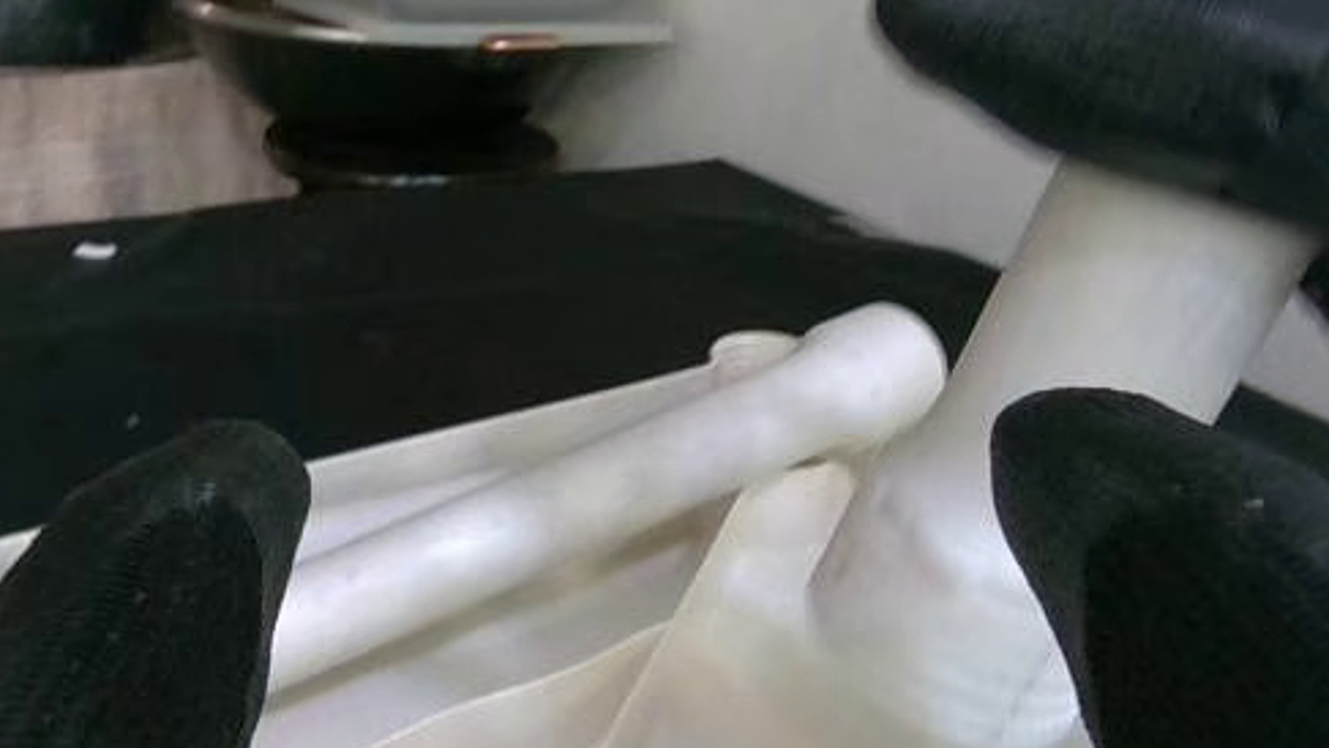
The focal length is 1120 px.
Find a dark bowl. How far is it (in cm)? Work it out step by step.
Position in the image: (320, 77)
Edge pixels: (191, 30), (526, 107)
Size in pixels = sqrt((526 - 191)**2 + (107 - 30)**2) = 344 px
Actual size ~ 25.6 cm
Depth = focal length * actual size / size in pixels = 1120 * 25.6 / 344 = 83.3 cm
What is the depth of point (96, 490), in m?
0.081
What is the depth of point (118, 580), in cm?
7.1
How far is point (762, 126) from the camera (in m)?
0.830
